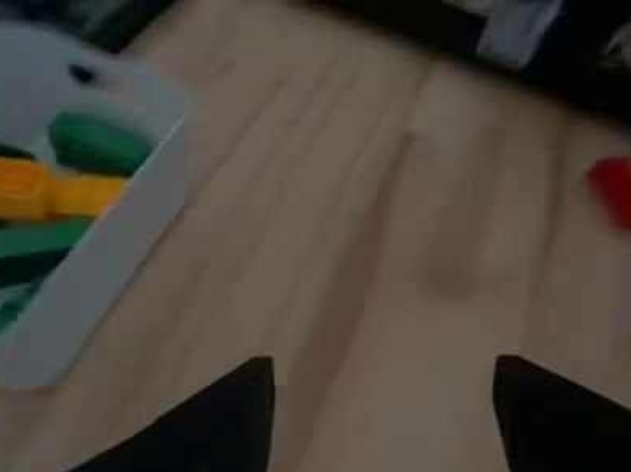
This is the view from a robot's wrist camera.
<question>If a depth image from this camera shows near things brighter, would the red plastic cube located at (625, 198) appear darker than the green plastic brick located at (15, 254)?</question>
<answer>yes</answer>
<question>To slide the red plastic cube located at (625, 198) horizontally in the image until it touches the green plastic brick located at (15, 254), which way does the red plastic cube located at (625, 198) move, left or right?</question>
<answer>left</answer>
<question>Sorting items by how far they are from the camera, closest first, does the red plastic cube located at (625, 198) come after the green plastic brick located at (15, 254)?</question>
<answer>yes</answer>
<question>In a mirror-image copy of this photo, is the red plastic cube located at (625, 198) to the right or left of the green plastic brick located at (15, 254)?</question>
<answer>left</answer>
